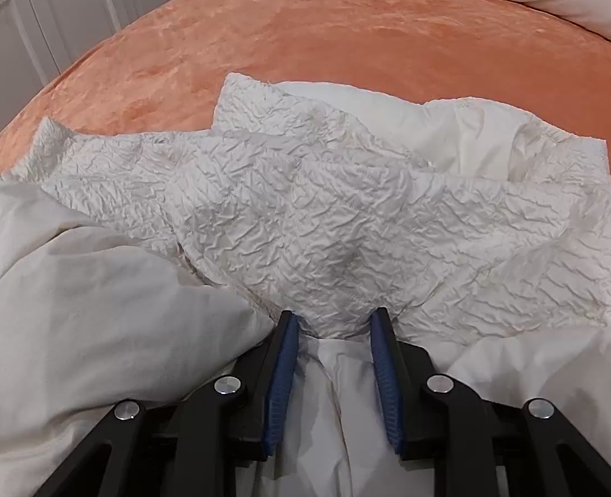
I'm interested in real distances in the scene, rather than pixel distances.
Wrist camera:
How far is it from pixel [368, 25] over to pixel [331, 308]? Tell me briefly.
About 35.4 centimeters apart.
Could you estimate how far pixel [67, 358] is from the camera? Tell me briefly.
Close to 7.3 centimeters.
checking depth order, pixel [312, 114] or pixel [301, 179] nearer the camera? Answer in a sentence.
The nearer one is pixel [301, 179].
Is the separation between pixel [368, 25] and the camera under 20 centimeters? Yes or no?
No.
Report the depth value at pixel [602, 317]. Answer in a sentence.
I'd say 8.7 centimeters.
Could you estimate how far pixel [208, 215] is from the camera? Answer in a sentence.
The camera is 13.0 centimeters from pixel [208, 215].
